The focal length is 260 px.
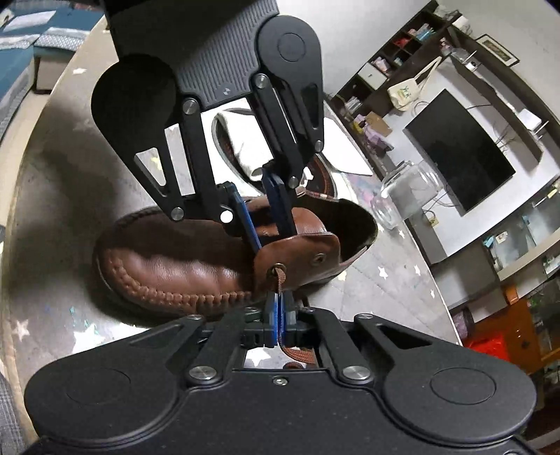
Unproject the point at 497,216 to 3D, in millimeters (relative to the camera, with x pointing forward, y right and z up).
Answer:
(1624, 1831, 142)

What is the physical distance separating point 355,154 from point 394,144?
6.854 feet

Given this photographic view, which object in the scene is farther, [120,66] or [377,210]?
[377,210]

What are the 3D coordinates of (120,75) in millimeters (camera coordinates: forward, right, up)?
(90, -76, 76)

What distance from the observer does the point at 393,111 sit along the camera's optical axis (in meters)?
2.304

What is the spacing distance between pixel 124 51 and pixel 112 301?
0.562 ft

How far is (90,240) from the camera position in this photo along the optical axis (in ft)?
0.583

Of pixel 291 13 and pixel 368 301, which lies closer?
pixel 368 301

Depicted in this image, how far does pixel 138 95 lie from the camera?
0.336 ft

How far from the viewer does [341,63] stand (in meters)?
2.071

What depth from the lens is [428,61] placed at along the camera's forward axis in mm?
1806

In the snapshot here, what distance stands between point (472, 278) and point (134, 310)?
2307 mm

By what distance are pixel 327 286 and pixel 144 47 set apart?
0.997 feet

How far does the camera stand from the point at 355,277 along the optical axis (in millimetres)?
363

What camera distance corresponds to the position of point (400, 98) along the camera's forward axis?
2093 millimetres

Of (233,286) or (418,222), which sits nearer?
(233,286)

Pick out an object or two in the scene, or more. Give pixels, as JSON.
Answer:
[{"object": "brown lace", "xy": [279, 280]}, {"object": "glass jar", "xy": [406, 196]}]

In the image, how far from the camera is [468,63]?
1.482 meters
